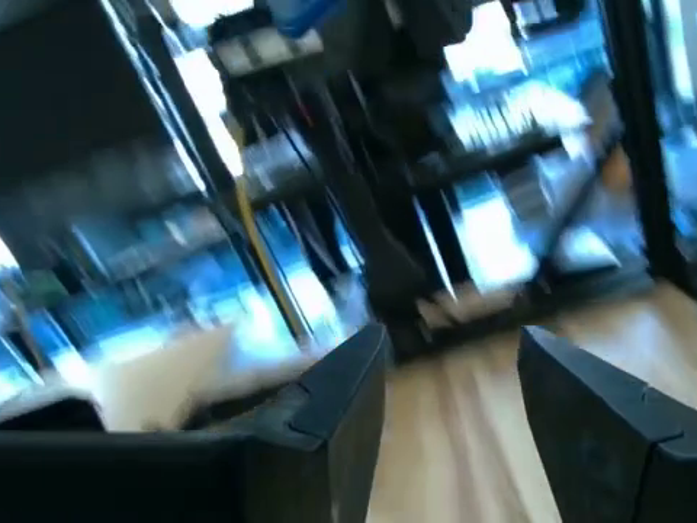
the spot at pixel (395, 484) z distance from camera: 48.4 centimetres.
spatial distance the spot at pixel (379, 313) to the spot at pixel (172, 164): 287.0 centimetres.
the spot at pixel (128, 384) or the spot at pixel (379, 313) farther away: The spot at pixel (128, 384).
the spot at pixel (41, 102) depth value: 308.2 centimetres.
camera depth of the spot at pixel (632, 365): 49.2 centimetres.
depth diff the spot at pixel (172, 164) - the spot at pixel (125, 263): 56.1 centimetres.
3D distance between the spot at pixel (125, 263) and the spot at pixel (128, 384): 172.6 centimetres.
